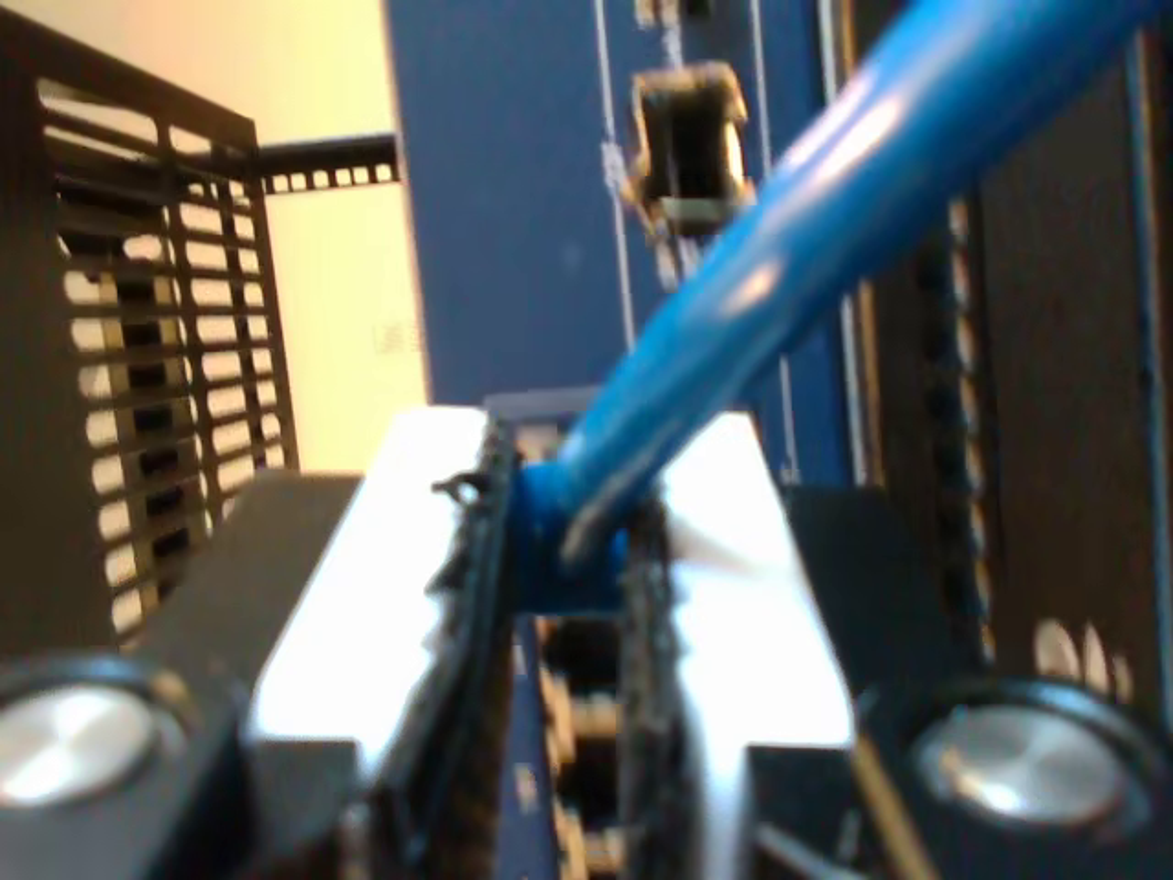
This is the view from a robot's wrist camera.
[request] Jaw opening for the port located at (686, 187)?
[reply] 0.01 meters
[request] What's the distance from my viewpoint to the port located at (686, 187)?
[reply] 0.12 meters
